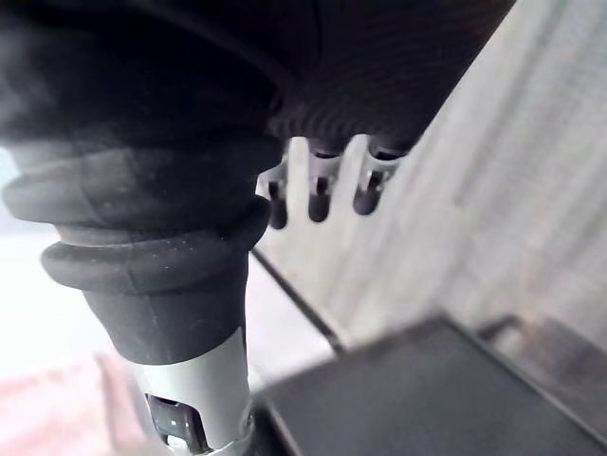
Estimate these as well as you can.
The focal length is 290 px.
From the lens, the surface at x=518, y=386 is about thirty-six centimetres away.
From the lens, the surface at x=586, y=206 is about forty-eight centimetres away.
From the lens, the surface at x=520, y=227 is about fifty-six centimetres away.
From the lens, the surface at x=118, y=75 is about four centimetres away.
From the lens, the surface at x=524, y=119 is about fifty-three centimetres away.
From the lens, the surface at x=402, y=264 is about seventy-eight centimetres away.
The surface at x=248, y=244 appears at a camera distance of seven centimetres.
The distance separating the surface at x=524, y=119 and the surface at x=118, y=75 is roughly sixty-nine centimetres.
